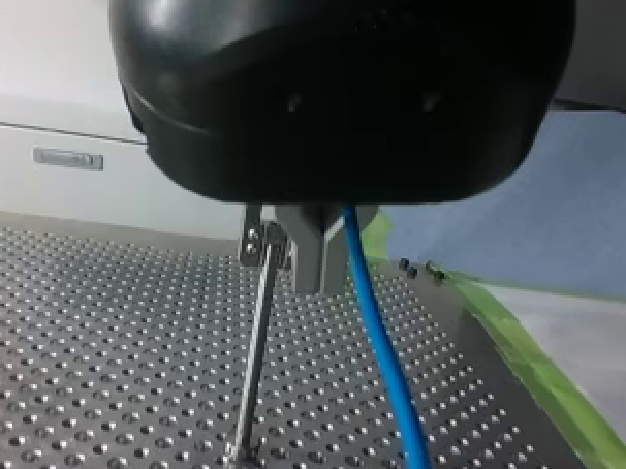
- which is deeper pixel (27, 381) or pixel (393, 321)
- Pixel (393, 321).
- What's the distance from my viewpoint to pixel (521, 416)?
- Approximately 417 millimeters.
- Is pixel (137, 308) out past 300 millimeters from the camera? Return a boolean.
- True
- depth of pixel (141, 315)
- Approximately 460 millimeters.
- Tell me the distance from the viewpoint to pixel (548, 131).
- Approximately 1135 millimeters.
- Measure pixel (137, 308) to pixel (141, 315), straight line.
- Approximately 12 millimeters.
